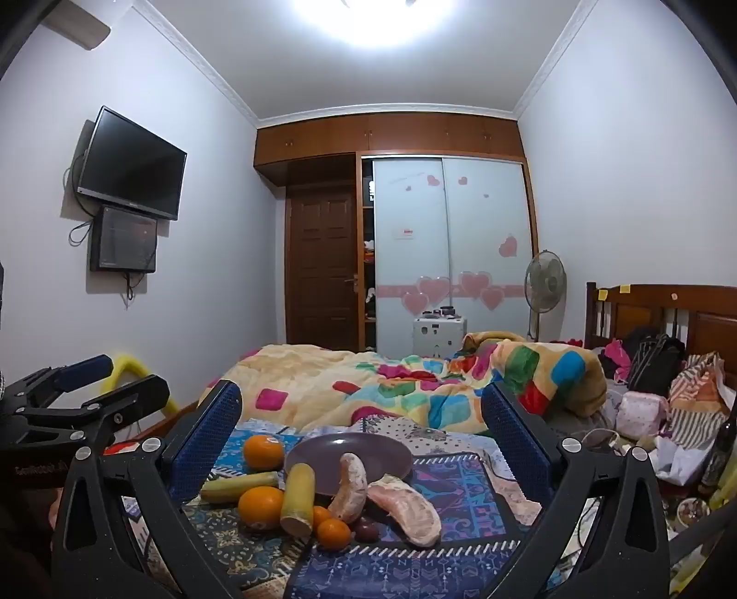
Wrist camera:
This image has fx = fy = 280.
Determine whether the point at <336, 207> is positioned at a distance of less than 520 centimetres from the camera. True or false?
true
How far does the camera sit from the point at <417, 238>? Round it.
227 centimetres
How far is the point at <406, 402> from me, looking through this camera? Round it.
77 centimetres
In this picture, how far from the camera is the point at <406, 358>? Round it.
133 centimetres
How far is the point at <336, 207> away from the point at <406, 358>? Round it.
211 centimetres
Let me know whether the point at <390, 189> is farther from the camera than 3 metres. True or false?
false
